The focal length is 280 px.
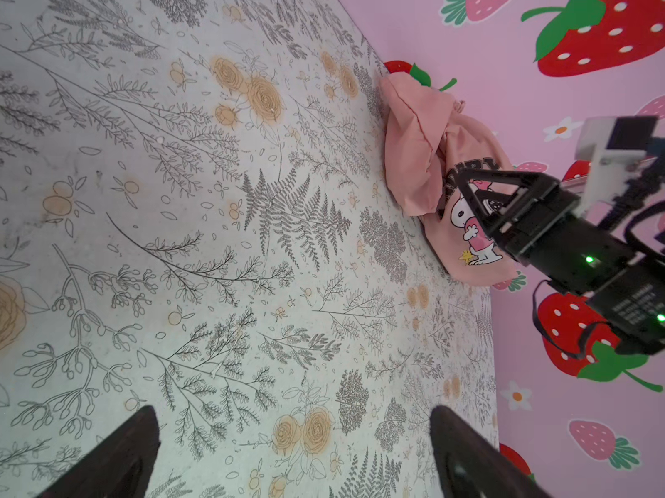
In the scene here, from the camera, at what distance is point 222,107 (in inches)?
9.51

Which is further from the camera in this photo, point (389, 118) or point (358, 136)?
point (389, 118)

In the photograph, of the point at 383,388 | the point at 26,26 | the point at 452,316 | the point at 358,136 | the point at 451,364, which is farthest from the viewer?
the point at 452,316

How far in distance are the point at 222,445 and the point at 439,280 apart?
448 mm

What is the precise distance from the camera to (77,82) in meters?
0.162

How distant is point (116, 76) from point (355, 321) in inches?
12.03

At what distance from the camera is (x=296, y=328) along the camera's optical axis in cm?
26.7

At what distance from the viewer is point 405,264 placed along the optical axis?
453 mm

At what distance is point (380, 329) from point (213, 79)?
32.0 centimetres

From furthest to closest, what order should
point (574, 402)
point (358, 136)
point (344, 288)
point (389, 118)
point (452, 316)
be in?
point (574, 402) > point (452, 316) > point (389, 118) > point (358, 136) > point (344, 288)

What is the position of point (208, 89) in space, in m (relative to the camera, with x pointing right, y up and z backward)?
(-0.108, 0.129, -0.234)

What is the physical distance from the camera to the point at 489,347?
2.300 feet

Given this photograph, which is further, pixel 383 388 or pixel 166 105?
pixel 383 388

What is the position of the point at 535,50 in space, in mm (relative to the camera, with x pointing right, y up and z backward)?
(324, 300, -517)

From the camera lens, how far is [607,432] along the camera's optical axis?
24.20 inches

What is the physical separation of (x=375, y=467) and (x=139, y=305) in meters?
0.312

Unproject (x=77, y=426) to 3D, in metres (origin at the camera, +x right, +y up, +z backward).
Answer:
(-0.144, -0.094, -0.136)

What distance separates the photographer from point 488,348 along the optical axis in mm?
694

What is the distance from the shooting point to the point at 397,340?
0.403m

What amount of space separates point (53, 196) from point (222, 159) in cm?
11.9

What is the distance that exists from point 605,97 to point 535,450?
0.679 metres

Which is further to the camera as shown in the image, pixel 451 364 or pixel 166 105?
pixel 451 364

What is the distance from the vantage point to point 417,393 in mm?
423
